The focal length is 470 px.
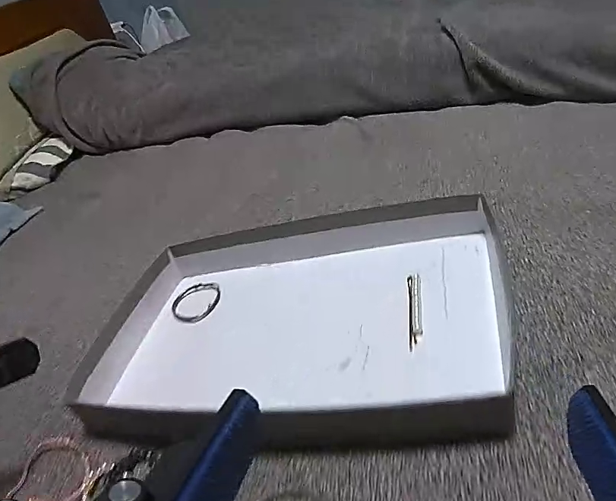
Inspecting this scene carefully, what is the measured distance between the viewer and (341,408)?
0.690ft

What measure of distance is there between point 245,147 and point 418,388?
55.6 centimetres

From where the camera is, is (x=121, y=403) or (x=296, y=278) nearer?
(x=121, y=403)

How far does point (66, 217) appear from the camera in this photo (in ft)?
2.434

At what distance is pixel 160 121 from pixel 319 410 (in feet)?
2.725

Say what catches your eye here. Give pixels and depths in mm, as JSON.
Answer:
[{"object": "shallow white box tray", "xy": [293, 423], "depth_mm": 226}, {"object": "gold bar clip", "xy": [415, 312], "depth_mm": 300}]

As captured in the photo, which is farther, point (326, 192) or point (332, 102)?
point (332, 102)

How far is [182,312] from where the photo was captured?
398 mm

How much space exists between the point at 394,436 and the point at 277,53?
822 mm

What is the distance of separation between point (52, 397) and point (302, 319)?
0.774ft

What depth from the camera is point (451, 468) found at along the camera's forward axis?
0.647 feet

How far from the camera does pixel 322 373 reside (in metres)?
0.285

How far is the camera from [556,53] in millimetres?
560

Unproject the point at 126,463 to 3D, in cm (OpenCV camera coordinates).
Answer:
(-12.4, 13.3, 26.6)

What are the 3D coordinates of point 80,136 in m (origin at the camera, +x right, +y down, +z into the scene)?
(-0.565, -0.276, 1.026)

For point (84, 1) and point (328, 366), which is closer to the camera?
point (328, 366)

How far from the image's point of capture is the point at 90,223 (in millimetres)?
664

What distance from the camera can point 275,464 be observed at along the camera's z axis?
0.236 m
